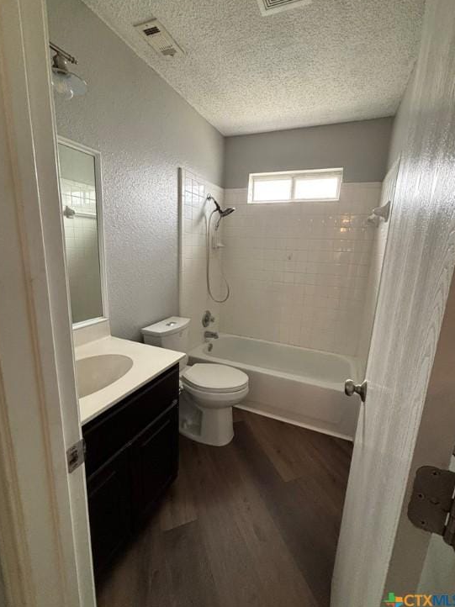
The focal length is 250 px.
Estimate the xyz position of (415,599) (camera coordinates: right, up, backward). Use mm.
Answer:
(272, -428, -366)

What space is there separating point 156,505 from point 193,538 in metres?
0.26

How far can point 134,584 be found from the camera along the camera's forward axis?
1.09m

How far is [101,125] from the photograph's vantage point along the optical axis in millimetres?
1377

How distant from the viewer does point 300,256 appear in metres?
2.60

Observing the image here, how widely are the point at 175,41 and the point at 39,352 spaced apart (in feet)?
6.07

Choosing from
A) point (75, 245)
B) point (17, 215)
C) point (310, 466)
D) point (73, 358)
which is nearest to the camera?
point (17, 215)

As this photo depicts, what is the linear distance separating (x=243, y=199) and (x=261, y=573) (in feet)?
9.27

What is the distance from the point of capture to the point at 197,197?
229 centimetres

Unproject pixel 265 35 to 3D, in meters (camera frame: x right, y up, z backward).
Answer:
(0.21, 1.47, -1.36)

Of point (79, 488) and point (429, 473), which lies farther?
point (79, 488)

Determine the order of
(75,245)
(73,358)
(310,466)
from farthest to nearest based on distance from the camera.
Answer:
(310,466)
(75,245)
(73,358)

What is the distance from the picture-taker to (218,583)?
110cm

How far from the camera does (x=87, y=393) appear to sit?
1253mm

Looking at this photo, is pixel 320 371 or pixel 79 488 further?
pixel 320 371

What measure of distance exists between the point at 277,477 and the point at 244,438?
393 mm

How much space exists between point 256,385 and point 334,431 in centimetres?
70

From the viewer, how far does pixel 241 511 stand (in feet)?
4.58

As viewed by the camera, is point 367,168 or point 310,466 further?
point 367,168

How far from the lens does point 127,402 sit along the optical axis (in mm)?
1037

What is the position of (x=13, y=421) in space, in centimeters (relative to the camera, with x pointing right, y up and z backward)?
(-34, -19, -41)

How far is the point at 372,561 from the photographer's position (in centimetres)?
47

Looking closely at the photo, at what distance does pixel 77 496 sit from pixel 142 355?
78 centimetres
